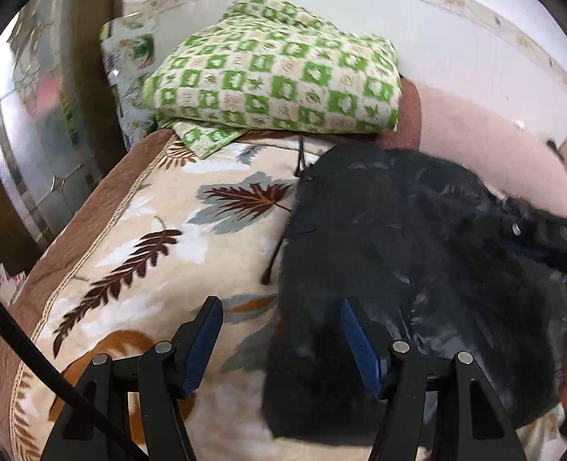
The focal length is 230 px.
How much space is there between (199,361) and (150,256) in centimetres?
21.5

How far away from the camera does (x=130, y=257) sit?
0.24 meters

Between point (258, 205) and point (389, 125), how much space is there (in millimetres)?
241

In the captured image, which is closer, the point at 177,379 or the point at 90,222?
the point at 177,379

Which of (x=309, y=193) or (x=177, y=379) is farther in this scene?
(x=309, y=193)

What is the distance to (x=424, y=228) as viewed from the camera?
0.19 m

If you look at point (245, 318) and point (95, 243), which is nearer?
point (245, 318)

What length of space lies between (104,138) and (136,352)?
2.632 ft

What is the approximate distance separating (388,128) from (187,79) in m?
0.37

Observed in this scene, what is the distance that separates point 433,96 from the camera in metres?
0.38

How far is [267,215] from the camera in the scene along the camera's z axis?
305 mm

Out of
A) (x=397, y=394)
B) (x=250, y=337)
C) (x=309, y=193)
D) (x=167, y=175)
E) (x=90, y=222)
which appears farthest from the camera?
(x=167, y=175)

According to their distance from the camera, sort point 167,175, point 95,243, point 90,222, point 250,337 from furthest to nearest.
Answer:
point 167,175 → point 90,222 → point 95,243 → point 250,337

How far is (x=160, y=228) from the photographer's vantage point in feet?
0.93

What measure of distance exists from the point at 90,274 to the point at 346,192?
315 mm

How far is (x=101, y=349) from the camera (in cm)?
13.6

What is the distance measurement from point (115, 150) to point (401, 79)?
3.010 ft

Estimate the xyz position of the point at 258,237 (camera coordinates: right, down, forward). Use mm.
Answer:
(-29, 8, 275)

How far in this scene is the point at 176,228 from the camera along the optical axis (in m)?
0.28

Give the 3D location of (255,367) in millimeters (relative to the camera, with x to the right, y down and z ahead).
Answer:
(-22, 108, 161)

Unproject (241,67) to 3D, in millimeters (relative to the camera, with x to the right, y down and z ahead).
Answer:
(-71, -278, 322)

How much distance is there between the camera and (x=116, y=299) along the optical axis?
0.643 feet

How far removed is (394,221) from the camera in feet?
0.62
